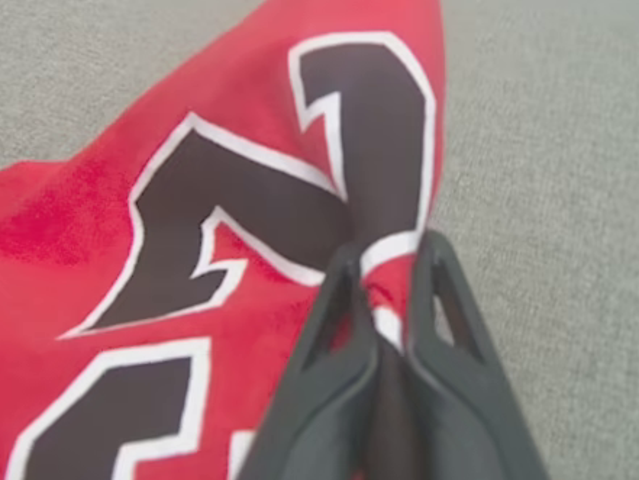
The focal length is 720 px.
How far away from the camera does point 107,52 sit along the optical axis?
0.991 feet

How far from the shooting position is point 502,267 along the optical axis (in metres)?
0.207

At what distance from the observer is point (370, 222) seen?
96 millimetres

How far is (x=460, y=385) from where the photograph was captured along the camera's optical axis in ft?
0.234

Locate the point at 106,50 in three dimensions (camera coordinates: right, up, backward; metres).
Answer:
(-0.089, 0.080, -0.304)

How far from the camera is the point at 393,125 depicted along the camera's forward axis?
10.1cm

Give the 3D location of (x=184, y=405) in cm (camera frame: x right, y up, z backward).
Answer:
(-2.0, -2.5, -11.2)

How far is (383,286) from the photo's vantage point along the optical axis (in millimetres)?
89

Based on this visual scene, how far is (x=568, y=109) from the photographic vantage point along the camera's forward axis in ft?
0.843

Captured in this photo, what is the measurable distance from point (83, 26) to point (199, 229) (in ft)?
0.707

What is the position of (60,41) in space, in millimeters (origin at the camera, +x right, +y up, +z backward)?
(-111, 85, -312)

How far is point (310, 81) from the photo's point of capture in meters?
0.108

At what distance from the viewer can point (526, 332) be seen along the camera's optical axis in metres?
0.192
